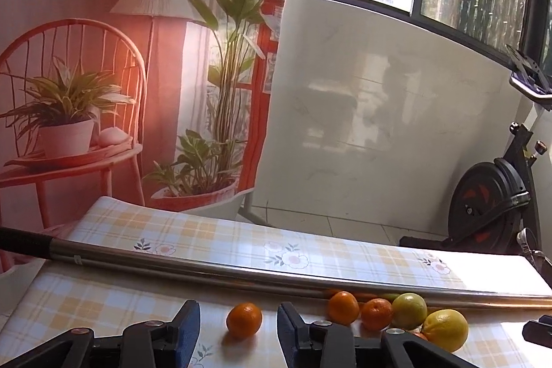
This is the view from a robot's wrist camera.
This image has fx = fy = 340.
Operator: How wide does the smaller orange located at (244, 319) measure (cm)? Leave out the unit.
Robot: 3.8
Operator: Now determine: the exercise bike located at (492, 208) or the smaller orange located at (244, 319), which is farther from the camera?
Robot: exercise bike
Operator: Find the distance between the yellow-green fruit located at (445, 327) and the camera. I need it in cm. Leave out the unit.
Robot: 31.9
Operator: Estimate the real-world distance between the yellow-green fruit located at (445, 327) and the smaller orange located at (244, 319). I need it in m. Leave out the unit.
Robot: 0.233
